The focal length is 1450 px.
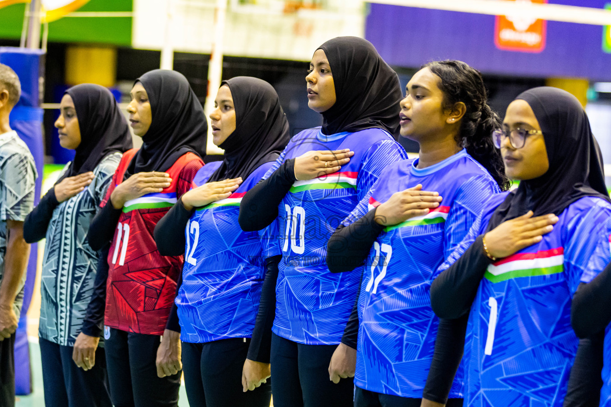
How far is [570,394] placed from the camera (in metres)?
3.23

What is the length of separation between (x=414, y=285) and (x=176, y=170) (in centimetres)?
216

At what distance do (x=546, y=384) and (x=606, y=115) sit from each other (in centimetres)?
1794

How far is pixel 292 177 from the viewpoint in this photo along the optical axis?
4.66m

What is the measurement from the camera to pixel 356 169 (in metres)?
4.60

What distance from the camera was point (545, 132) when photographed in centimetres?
350

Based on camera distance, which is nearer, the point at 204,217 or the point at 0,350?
the point at 204,217

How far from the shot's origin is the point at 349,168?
4600 millimetres

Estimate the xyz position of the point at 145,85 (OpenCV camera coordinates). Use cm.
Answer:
(-68, -50, 618)

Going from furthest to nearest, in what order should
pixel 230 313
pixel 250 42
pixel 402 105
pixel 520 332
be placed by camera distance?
pixel 250 42
pixel 230 313
pixel 402 105
pixel 520 332

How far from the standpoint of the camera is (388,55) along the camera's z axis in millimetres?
20404

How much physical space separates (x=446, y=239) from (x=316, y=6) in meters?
15.7

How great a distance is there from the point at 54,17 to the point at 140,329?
12034mm

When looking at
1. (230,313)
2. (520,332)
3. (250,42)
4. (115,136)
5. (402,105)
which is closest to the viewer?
(520,332)

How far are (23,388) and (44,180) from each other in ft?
26.1

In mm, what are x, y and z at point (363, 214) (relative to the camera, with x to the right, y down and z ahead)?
(176, 35, 4374)

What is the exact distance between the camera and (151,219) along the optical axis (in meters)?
5.90

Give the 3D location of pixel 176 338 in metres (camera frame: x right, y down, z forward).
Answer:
(-0.50, 0.52, 5.59)

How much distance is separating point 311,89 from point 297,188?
34 cm

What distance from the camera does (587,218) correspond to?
3327 mm

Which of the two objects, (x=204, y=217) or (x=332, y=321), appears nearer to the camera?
(x=332, y=321)

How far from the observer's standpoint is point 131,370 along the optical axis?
5696mm

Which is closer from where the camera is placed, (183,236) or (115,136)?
(183,236)
